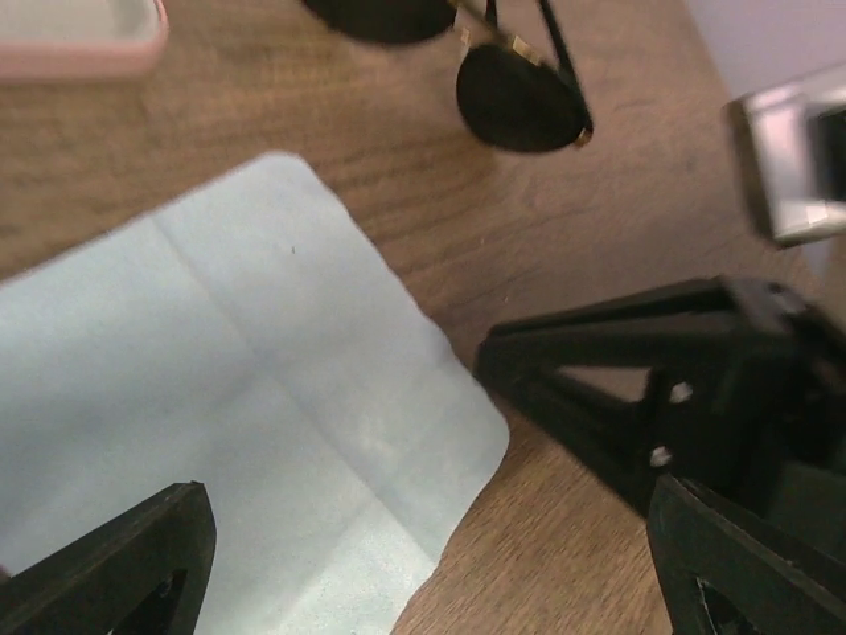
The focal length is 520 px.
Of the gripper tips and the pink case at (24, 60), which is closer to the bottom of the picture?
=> the gripper tips
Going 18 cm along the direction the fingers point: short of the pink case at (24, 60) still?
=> nope
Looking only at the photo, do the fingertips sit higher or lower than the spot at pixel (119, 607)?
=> higher
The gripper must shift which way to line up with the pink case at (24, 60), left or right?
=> left
